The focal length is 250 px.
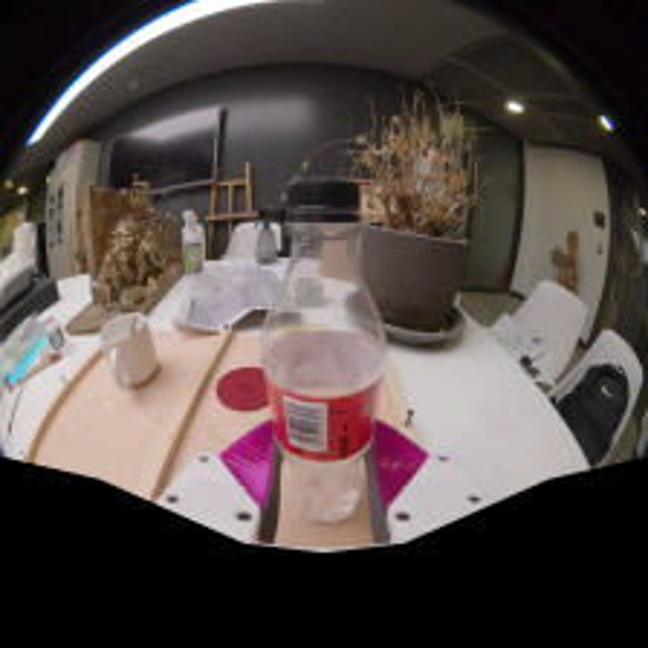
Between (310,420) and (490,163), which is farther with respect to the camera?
(490,163)

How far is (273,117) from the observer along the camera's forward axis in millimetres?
1776

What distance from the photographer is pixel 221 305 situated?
566mm

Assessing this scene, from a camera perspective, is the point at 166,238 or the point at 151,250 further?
the point at 166,238

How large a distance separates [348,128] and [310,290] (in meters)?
2.624

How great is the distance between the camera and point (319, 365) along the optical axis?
3.31 inches

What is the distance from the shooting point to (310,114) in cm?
180.3

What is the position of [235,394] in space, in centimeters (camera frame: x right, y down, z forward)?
(-12.0, 9.7, 31.5)

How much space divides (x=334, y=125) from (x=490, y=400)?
2.565 m

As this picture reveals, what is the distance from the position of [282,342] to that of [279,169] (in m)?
2.468

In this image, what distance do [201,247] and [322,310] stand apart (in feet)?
2.647

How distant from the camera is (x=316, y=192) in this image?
7.7cm

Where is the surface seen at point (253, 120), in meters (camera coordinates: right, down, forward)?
(-0.701, -1.959, 1.759)

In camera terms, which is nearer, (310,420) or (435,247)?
(310,420)

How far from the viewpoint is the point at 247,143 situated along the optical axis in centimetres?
187.0

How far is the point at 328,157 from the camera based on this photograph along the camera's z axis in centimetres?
203.1

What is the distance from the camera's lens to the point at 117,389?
0.282 m
